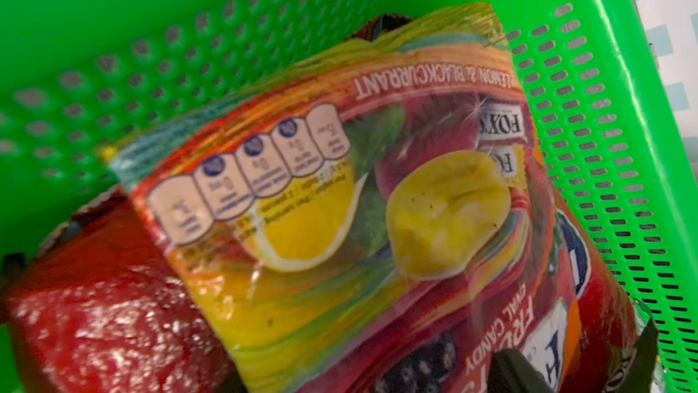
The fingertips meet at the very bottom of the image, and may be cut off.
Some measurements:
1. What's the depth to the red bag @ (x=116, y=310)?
10.0 centimetres
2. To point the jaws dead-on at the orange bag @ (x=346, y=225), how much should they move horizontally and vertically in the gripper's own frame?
Left: 0.9 centimetres and up: 3.7 centimetres
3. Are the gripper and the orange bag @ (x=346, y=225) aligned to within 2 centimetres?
Nope
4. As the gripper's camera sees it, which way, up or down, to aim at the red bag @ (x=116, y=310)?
Up
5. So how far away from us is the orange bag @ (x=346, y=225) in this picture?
9.0 centimetres
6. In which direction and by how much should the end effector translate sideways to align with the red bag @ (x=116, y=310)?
Left: 7.2 centimetres
